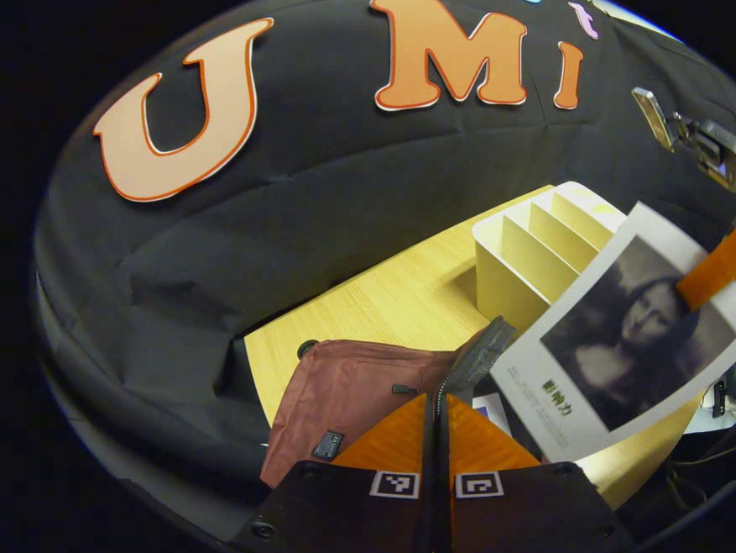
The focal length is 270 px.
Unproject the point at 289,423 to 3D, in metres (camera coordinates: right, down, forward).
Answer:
(-0.113, 0.208, 0.288)

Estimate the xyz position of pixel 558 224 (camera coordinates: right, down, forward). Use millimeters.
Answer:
(336, -114, 387)

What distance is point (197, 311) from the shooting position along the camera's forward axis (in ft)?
1.525

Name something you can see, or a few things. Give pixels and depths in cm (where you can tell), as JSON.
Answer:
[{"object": "bag", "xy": [350, 387], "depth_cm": 32.2}, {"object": "portrait cover", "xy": [632, 337]}, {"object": "shelf", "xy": [535, 240], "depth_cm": 36.6}]

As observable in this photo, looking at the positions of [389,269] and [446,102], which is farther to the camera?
[389,269]

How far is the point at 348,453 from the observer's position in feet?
0.265

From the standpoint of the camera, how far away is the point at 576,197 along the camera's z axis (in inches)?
16.25

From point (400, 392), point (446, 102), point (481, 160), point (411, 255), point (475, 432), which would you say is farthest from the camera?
point (411, 255)

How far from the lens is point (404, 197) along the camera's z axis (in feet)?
1.700

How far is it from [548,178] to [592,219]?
44.9 centimetres

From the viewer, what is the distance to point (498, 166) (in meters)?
0.559

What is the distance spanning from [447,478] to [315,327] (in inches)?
20.57

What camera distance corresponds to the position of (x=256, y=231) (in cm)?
42.3

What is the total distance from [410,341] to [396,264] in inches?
9.22

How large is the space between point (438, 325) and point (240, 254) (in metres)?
0.393

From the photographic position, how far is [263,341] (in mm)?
567

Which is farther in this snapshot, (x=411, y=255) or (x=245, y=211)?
(x=411, y=255)

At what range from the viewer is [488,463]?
6.4 cm
